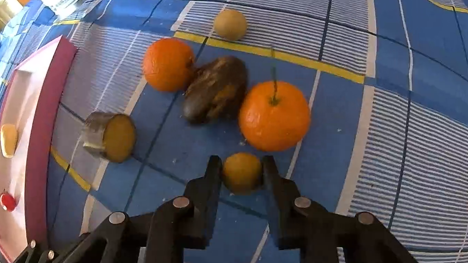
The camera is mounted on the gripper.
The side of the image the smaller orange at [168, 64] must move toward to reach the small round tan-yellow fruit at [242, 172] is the right.
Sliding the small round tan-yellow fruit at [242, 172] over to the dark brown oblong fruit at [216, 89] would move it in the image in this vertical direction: up.
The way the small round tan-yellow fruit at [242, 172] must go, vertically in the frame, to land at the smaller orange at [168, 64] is up.
